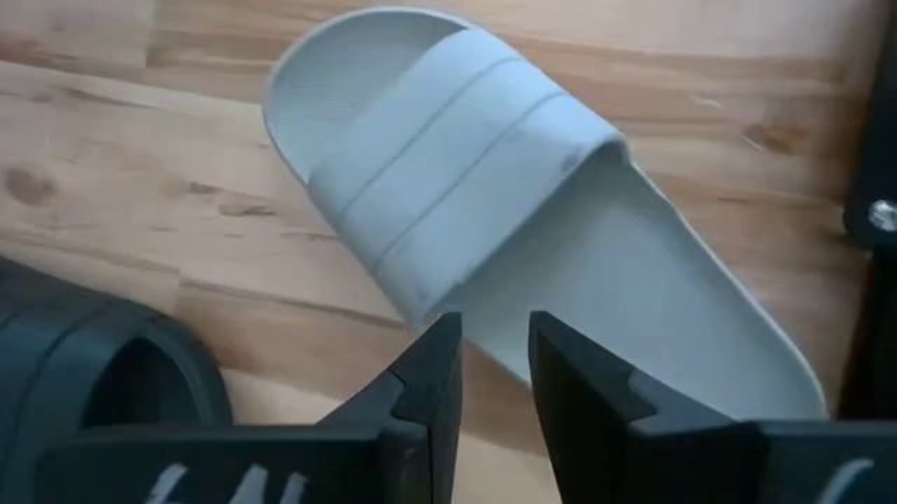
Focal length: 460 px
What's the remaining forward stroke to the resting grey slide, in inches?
The resting grey slide lies ahead of the gripper tips, along the gripper axis, by 1.5 inches.
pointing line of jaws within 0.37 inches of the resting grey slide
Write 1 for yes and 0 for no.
0
